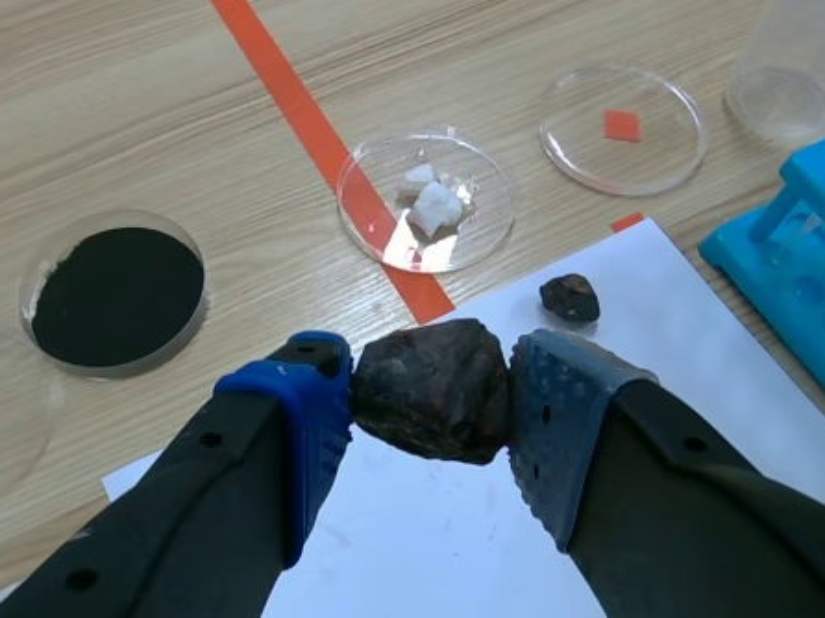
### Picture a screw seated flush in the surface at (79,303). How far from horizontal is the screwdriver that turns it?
89 deg

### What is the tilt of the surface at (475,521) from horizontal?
0 deg

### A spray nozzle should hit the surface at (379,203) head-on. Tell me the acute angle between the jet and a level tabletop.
90 deg

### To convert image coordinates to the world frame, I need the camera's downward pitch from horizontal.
58 deg

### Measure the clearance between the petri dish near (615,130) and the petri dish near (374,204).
1.2 inches

